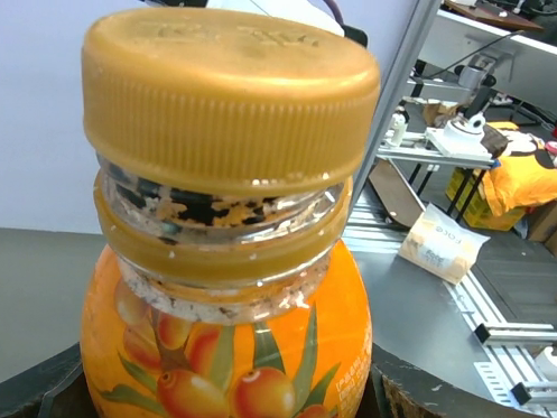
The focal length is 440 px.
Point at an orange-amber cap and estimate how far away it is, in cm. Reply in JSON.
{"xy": [220, 102], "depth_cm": 4.6}
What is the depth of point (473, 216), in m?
2.612
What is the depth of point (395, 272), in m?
0.898
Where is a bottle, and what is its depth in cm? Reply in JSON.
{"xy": [226, 317], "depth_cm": 6.8}
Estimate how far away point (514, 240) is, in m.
2.571
